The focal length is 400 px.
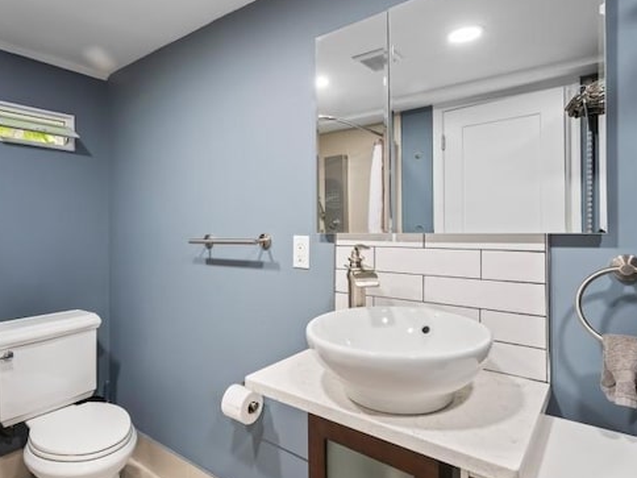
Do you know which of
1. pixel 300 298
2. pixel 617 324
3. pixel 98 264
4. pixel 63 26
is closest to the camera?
pixel 617 324

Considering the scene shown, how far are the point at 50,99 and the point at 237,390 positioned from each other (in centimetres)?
194

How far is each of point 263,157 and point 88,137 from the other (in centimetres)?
137

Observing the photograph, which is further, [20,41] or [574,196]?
[20,41]

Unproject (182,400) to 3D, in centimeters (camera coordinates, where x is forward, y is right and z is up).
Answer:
(202, -70, -83)

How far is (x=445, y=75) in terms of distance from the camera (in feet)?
4.05

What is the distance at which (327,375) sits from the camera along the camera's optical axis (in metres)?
1.10

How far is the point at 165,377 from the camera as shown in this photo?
6.93 ft

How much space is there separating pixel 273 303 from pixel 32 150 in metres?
1.63

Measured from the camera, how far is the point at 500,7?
1139mm

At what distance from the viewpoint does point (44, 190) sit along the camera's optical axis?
2177mm

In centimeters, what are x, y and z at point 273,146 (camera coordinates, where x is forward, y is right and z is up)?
(166, -19, 38)

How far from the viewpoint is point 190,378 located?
6.51ft

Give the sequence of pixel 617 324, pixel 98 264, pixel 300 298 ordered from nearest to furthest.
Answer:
pixel 617 324, pixel 300 298, pixel 98 264

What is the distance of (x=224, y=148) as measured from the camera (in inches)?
72.0

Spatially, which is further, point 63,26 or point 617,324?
point 63,26

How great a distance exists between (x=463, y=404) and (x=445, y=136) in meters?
0.77

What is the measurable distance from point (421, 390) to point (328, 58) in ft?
3.89

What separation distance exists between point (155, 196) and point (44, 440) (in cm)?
122

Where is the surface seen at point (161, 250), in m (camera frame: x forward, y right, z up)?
(2.14, -0.86, -0.06)

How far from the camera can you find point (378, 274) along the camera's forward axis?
1.38 meters

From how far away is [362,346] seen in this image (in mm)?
1174

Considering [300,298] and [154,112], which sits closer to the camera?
[300,298]
